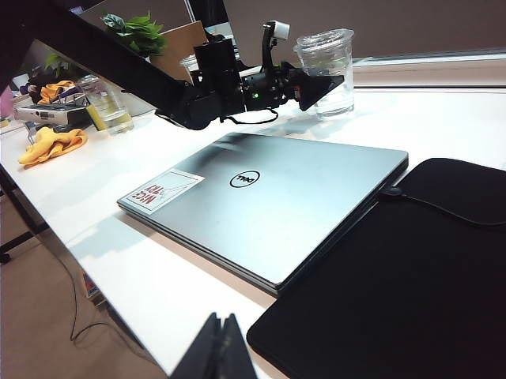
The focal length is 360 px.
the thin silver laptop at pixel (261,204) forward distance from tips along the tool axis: 0.264 m
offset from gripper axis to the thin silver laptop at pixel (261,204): right by 0.008 m / down by 0.139 m
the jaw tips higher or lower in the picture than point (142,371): higher
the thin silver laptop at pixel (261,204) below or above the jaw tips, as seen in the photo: above
